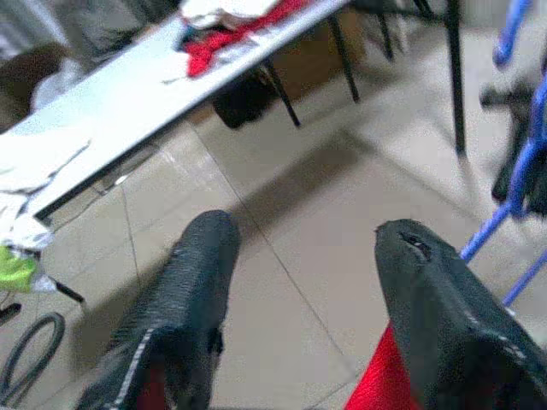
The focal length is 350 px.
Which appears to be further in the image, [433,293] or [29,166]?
[29,166]

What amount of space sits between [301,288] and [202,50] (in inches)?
29.84

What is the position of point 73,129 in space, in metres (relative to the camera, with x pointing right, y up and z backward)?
(-0.455, 0.173, -0.774)

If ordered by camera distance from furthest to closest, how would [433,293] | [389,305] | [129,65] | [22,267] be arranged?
[129,65] → [22,267] → [389,305] → [433,293]

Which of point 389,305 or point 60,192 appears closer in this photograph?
point 389,305

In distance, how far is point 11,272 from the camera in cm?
62.1

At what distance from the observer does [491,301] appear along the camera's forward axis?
62mm

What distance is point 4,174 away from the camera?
2.216 feet

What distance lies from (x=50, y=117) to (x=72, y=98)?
0.084 m

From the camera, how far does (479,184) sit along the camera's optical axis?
1.123m

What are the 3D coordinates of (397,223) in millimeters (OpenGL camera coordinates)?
(33, -5, -91)

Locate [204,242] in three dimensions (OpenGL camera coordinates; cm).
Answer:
(-1.5, -0.8, -7.7)

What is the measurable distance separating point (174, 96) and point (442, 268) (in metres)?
0.726

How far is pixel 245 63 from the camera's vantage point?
2.231ft

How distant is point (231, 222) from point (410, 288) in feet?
0.162

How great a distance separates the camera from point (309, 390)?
3.016ft

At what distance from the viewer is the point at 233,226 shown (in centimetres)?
9.7

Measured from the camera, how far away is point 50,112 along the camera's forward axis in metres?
1.004

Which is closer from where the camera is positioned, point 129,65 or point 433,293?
point 433,293

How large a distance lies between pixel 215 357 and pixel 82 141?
31.29 inches

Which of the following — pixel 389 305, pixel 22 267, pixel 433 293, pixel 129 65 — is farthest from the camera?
pixel 129 65

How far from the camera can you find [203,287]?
65mm

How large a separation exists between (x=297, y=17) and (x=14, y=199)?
2.201 feet
